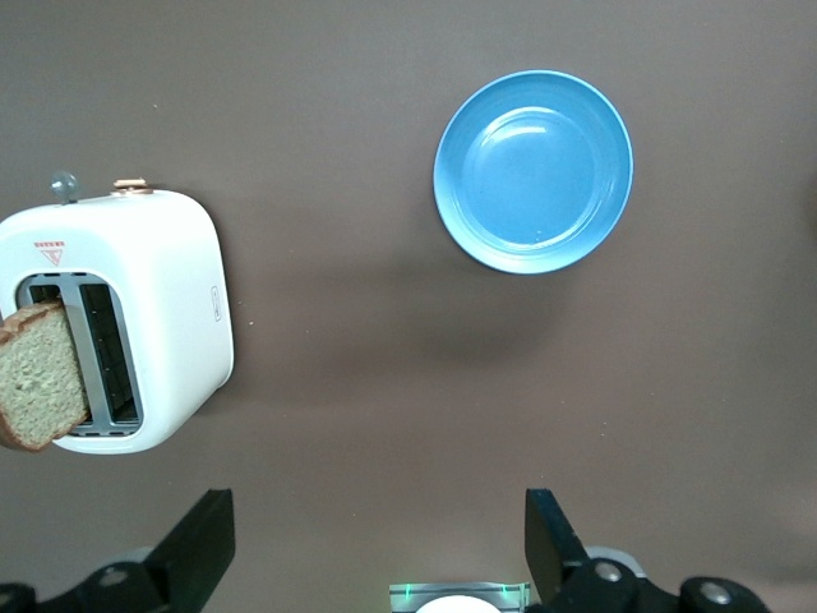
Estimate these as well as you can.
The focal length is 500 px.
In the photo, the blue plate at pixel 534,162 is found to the right of the gripper.
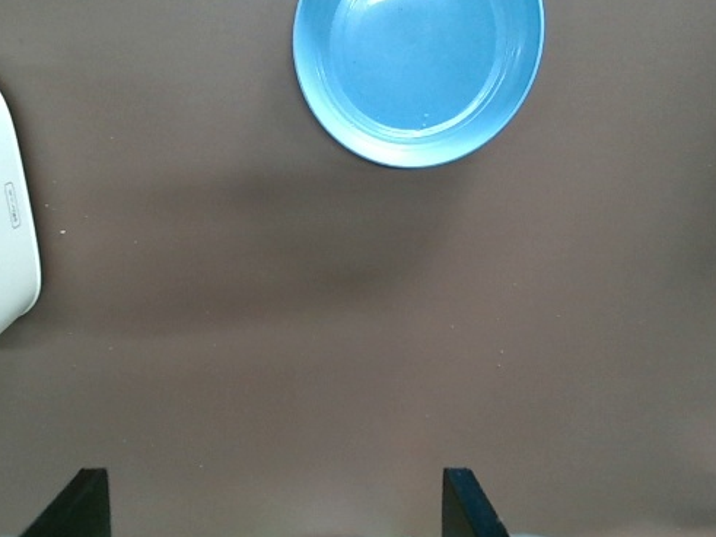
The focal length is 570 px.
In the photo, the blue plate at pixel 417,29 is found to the right of the gripper.
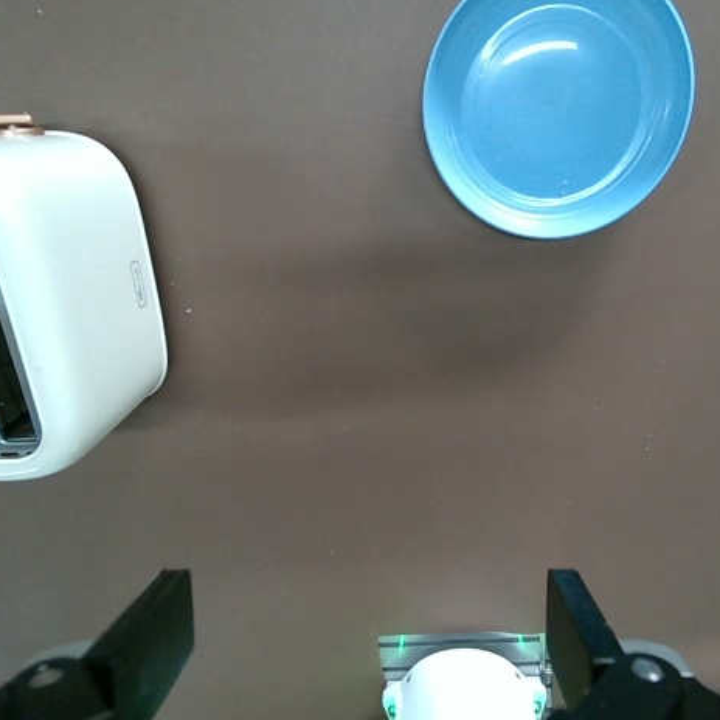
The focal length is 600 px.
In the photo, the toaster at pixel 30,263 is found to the left of the gripper.
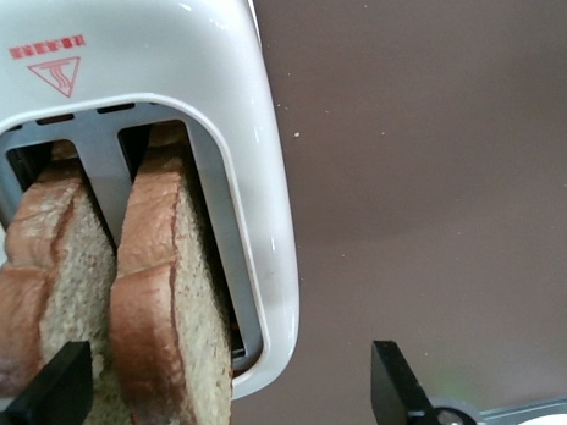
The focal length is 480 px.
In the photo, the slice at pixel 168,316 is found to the left of the gripper.
